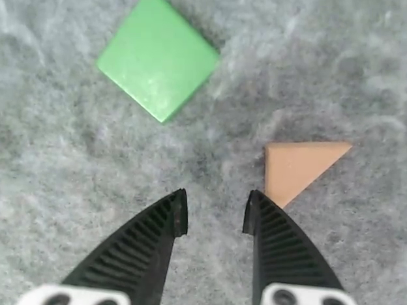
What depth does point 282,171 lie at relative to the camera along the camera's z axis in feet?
0.410

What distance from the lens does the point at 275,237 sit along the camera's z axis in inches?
3.90

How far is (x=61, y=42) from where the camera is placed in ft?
0.389

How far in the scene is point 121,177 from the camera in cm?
13.6

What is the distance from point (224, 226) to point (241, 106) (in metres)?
0.059

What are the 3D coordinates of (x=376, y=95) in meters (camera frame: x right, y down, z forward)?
(0.073, -0.024, 0.122)

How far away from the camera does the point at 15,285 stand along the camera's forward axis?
154mm

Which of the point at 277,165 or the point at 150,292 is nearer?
the point at 150,292

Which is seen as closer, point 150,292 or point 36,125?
point 150,292

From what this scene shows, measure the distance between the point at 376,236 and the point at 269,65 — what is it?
9.9cm

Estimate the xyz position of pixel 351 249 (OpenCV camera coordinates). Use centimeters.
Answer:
(7.3, 4.8, 14.5)

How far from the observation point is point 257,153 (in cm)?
13.1

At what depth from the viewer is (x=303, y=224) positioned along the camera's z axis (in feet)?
0.464

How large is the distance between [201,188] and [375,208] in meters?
0.084

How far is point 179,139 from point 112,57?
0.043m

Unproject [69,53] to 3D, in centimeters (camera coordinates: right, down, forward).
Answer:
(-5.4, -4.0, 12.0)

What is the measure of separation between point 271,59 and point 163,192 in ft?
0.247

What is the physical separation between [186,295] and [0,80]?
132 mm

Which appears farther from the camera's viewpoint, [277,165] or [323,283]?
[277,165]

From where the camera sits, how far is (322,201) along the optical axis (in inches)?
5.43

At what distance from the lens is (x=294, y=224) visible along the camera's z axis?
105 millimetres
